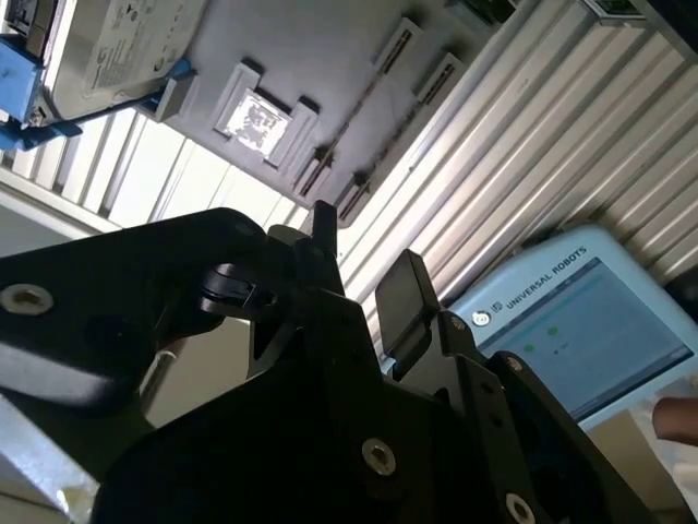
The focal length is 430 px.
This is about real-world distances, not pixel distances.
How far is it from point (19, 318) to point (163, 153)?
1.035 ft

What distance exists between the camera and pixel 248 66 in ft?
0.98

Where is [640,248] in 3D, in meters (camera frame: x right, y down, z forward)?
(0.262, -0.012, 0.383)

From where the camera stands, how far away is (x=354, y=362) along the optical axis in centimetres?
8.1

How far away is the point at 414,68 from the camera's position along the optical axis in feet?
0.98

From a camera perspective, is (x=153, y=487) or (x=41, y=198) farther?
(x=41, y=198)

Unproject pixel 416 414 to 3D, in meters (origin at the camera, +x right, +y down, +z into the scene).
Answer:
(0.013, 0.028, 0.080)

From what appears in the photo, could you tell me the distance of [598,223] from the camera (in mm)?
370

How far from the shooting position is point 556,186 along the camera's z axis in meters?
0.35

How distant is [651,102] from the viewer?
0.32 meters

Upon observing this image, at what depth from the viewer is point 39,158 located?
34.9 centimetres

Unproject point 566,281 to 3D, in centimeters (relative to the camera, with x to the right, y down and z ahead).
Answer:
(18.5, 1.7, 36.4)

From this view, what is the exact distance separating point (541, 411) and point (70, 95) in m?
0.23

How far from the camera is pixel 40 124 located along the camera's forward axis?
7.50 inches

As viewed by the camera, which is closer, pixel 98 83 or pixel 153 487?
pixel 153 487

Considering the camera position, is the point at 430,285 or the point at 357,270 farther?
the point at 357,270

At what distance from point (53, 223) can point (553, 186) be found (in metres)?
0.43

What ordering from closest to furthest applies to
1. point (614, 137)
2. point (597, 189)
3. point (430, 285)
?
point (430, 285)
point (614, 137)
point (597, 189)

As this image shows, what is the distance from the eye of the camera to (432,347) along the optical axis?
0.11 meters

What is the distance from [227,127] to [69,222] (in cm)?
18.1

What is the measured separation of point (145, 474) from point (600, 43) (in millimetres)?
367

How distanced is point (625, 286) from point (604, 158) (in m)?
0.11

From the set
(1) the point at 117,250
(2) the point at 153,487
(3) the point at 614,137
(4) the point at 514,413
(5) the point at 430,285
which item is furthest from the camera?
(3) the point at 614,137
